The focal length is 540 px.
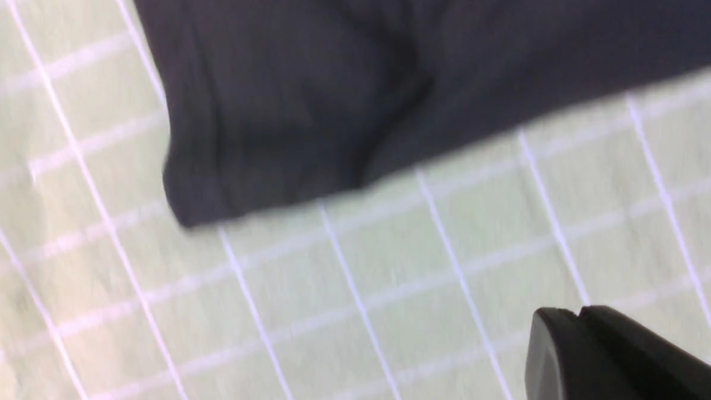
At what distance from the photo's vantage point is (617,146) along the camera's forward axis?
0.235m

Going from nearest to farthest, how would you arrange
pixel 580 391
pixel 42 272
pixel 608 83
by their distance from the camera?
pixel 580 391
pixel 608 83
pixel 42 272

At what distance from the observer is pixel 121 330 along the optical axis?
0.260 metres

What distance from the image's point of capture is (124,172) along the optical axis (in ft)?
0.833

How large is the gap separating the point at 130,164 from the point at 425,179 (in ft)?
0.449

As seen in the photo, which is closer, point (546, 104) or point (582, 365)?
point (582, 365)

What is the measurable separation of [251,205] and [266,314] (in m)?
0.053

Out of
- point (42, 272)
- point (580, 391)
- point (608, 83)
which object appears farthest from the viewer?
point (42, 272)

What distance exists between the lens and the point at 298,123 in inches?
9.33

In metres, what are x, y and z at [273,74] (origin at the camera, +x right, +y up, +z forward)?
(-0.035, 0.054, 0.233)

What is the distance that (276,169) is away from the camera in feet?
0.784

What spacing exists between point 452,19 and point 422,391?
0.550 feet

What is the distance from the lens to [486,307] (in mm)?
246

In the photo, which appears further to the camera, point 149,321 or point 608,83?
point 149,321

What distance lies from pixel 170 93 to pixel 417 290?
0.144m

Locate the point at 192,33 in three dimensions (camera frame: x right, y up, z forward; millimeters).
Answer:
(-72, 74, 241)

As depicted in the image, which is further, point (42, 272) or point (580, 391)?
point (42, 272)

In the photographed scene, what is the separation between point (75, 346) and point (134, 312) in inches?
1.34

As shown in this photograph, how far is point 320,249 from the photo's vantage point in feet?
0.817

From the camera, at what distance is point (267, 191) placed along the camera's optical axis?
0.240 m

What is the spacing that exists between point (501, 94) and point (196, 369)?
0.190m

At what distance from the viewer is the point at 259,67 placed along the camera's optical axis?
232 millimetres

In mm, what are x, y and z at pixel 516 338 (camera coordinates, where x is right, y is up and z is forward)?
(74, -64, 246)
